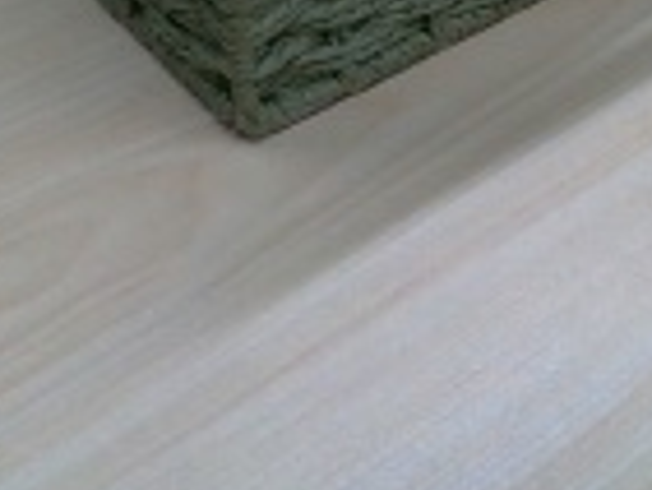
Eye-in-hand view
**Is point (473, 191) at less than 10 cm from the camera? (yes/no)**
No.

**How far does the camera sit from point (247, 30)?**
About 22.8 cm from the camera.

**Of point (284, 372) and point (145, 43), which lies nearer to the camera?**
Point (284, 372), by the look of it.

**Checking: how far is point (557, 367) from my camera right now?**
Somewhere near 20.7 cm.

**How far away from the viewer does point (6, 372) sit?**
I'd estimate 21.0 cm.

